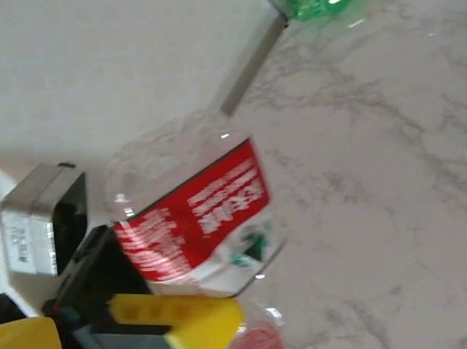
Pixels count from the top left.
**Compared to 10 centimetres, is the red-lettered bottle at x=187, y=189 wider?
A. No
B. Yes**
A. No

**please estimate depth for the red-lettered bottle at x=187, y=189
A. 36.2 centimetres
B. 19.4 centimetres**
B. 19.4 centimetres

